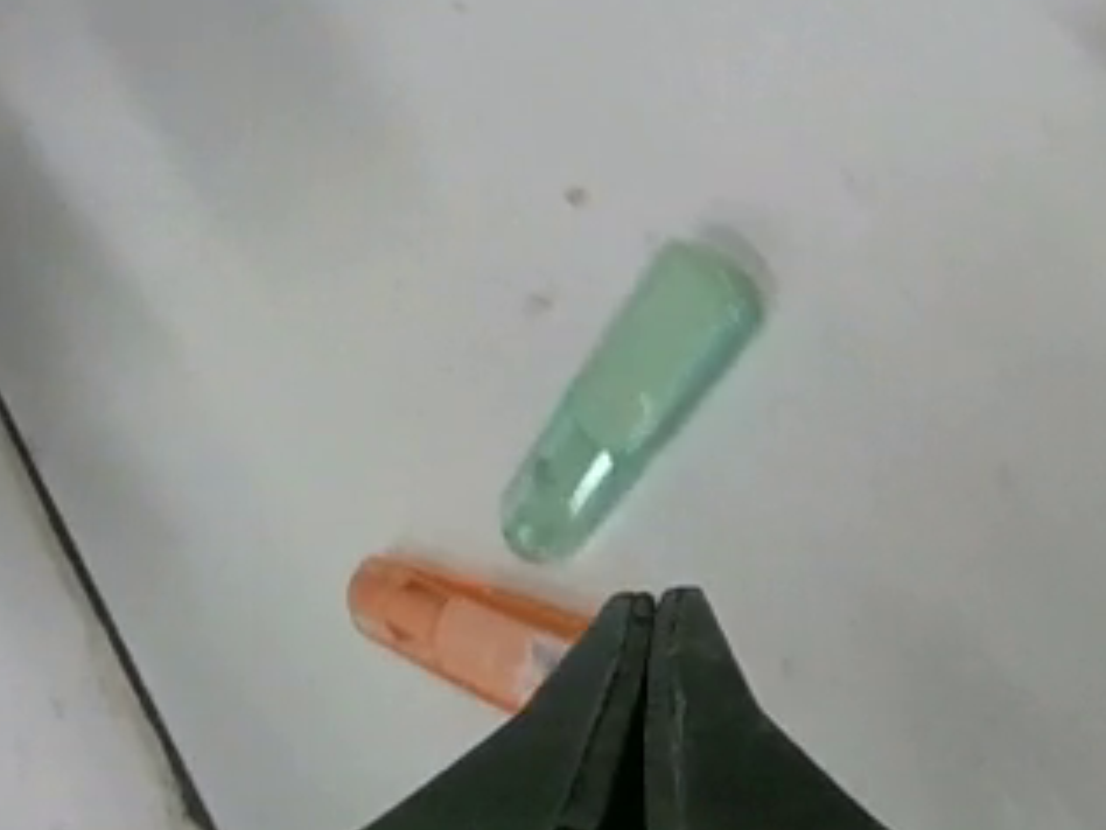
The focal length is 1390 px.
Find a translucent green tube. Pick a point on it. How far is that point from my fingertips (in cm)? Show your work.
Where the fingertips would meet: at (658, 623), depth ≈ 14.9 cm
Translucent green tube: at (687, 320), depth ≈ 30.2 cm
Forward = object depth - fingertip depth = 30.2 - 14.9 = 15.3 cm
Right of the fingertips ≈ 0.1 cm
Down from the fingertips ≈ -4.6 cm
Total distance = sqrt(forward^2 + right^2 + down^2) = sqrt(15.3^2 + 0.1^2 + (-4.6)^2) = 16.0 cm
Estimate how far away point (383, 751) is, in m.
0.355
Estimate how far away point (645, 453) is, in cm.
31.3
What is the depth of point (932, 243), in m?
0.279
